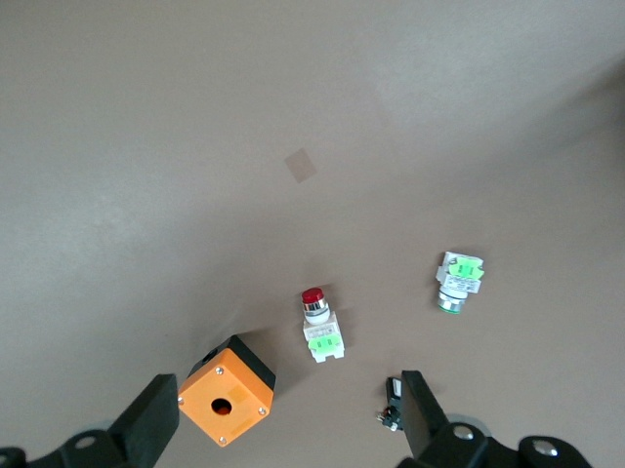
At what distance from the camera does the button at (320, 328) appear, in cm?

41.1 centimeters

Can you tell how far the spot at (506, 197) is from the camera, in cm?

40.2 centimeters

What's the depth of the spot at (378, 277) in this frame, in cm?

42.5 centimeters

How far back from the lens is the spot at (329, 65), in cm?

37.3 centimeters

Guess how far the spot at (38, 53) is from the lens. Measure in cm.

37.1 centimeters

depth from camera for the spot at (83, 293)
Measure in cm.

43.2 centimeters

Camera distance of the spot at (348, 105), in cm?

38.2 centimeters

